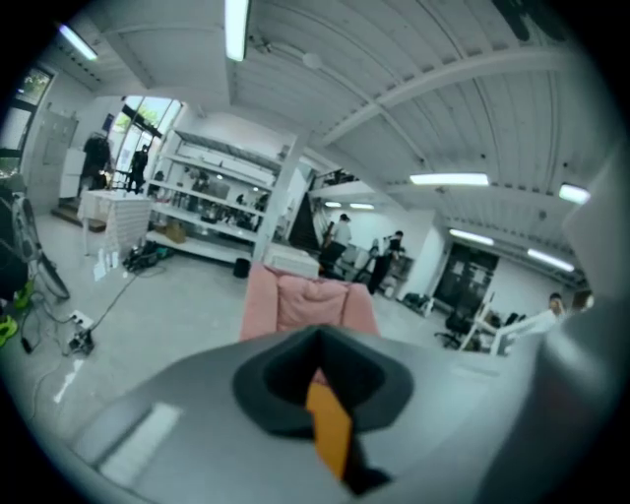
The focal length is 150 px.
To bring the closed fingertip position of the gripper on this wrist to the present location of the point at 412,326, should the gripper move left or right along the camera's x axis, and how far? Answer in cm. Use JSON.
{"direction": "right", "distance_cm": 187.0}

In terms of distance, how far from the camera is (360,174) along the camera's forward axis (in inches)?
121.04

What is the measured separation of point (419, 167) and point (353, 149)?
1318mm

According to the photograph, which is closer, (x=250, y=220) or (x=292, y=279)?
(x=292, y=279)

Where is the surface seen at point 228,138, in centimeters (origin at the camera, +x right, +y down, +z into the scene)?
(-247.1, -321.6, 319.6)

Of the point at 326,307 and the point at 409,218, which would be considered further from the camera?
the point at 409,218

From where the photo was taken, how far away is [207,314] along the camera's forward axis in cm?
116.2

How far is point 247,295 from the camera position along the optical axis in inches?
18.96

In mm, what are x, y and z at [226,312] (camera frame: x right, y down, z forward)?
(-917, 617, 1319)

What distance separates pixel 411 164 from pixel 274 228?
9.172 ft

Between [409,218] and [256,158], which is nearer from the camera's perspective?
[256,158]

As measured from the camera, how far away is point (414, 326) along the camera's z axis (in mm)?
2437

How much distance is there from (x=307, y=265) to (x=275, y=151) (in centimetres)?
384.5

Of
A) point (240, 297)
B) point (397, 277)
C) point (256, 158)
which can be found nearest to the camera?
point (240, 297)

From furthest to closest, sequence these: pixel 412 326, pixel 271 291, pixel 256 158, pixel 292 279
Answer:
pixel 412 326
pixel 256 158
pixel 292 279
pixel 271 291

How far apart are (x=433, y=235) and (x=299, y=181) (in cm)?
428.2

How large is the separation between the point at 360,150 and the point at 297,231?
121.38 inches

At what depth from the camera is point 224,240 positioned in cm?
259.7

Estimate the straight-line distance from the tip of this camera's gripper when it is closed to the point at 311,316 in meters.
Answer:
0.565

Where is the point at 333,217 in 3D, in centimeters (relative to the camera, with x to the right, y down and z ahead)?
(61.7, -132.0, 543.0)

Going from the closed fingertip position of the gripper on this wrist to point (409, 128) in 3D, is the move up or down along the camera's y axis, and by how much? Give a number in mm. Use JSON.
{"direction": "up", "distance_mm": 1750}

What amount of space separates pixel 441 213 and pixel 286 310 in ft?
15.856

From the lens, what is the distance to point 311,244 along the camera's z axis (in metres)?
5.132

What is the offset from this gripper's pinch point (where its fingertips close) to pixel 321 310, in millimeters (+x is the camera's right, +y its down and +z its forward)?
(13, 213, 538)

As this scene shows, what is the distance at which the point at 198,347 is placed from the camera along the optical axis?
0.816m

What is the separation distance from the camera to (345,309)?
70.7 centimetres

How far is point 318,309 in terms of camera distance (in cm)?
64.3
